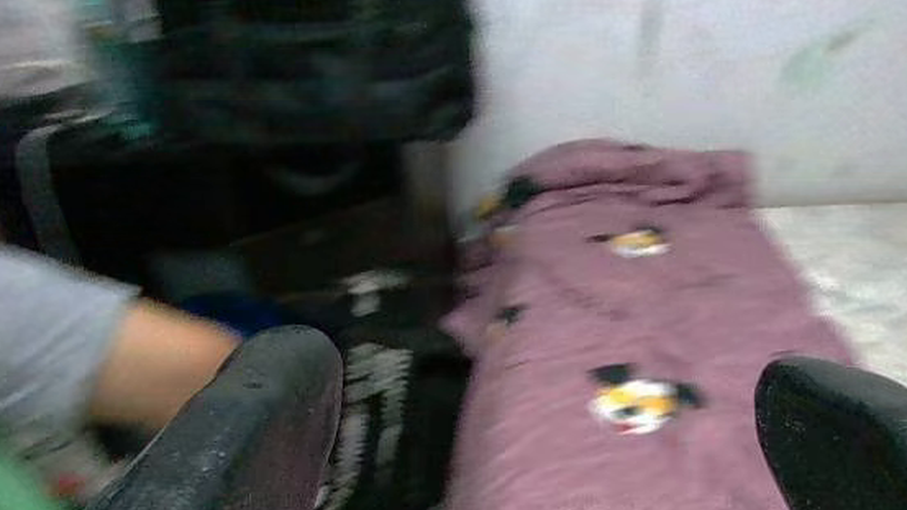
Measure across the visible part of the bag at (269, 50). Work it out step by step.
True size ≈ 42.9 cm
Opposite edges: (158, 54), (470, 45)
Apparent size = √((470 − 158)² + (54 − 45)²) = 312 px
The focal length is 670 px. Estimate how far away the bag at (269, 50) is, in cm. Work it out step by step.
Depth = focal length × true size ÷ apparent size = 670 × 42.9 ÷ 312 = 92.1 cm
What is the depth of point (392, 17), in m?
0.888
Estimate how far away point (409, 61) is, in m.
0.913
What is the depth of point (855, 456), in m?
0.077
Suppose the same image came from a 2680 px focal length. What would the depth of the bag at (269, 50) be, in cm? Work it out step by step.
Depth = focal length × true size ÷ apparent size = 2680 × 42.9 ÷ 312 = 368.5 cm
